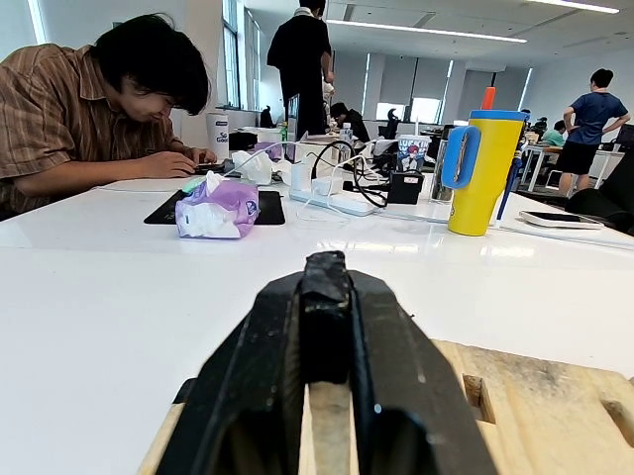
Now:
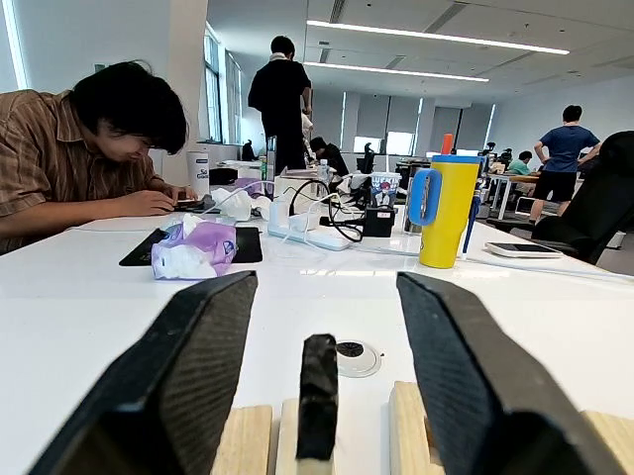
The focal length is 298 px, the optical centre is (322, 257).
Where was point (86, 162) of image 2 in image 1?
[109, 122]
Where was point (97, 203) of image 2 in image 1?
[120, 163]
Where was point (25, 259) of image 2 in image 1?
[53, 215]
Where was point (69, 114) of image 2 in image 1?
[91, 70]
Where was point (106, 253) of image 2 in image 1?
[131, 212]
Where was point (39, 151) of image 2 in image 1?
[63, 109]
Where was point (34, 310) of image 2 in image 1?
[64, 261]
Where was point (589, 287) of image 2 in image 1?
[631, 259]
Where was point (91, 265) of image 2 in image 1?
[117, 222]
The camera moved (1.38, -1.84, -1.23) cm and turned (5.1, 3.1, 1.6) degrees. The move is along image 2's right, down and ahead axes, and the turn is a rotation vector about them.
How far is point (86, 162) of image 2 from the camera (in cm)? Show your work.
In image 1: (109, 122)
Lens distortion: small
With the camera's turn undone = (109, 122) rotated by (-5.1, -3.1, -1.6) degrees = (88, 154)
Shift in y = 154 - 162 = -8 px, too small to triangulate
Depth by eye ≈ 83.5 cm
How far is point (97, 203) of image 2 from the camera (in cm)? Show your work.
In image 1: (120, 163)
Lens distortion: small
With the camera's turn undone = (120, 163) rotated by (-5.1, -3.1, -1.6) degrees = (98, 194)
Shift in y = 194 - 203 = -9 px, too small to triangulate
Depth by eye ≈ 78.8 cm
